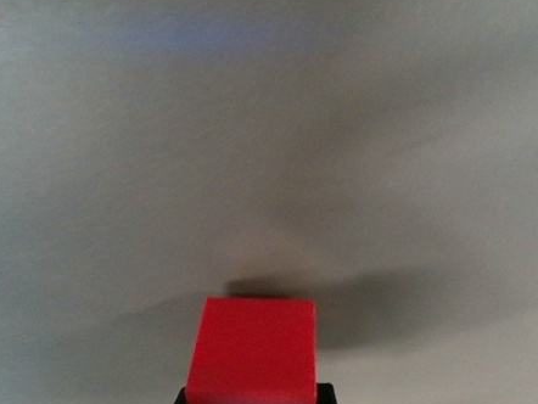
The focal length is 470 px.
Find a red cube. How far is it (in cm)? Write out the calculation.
Location: (251, 393)
Edge pixels: (189, 375), (316, 379)
Span in pixels = √((316 − 189)² + (379 − 375)²) = 127 px
Actual span ≈ 3.5 cm
Depth = focal length × actual span ÷ span in pixels = 470 × 3.5 ÷ 127 = 13.0 cm
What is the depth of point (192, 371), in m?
0.132
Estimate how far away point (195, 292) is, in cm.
16.7
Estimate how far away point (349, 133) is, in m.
0.127
